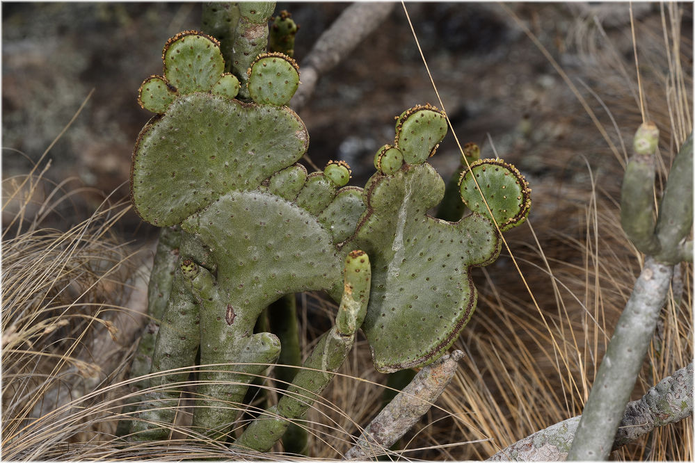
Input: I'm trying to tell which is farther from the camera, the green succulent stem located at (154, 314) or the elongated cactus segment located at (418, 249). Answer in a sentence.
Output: The more distant is the green succulent stem.
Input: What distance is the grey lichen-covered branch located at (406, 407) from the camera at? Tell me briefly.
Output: Depth: 72.6 cm.
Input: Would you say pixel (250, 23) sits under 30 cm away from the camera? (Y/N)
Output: N.
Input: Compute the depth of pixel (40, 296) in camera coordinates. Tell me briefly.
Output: Maybe 80.4 cm.
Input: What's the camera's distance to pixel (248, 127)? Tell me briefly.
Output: 68.6 cm, roughly.
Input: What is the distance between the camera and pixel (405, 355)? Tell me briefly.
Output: Somewhere near 69.2 cm.
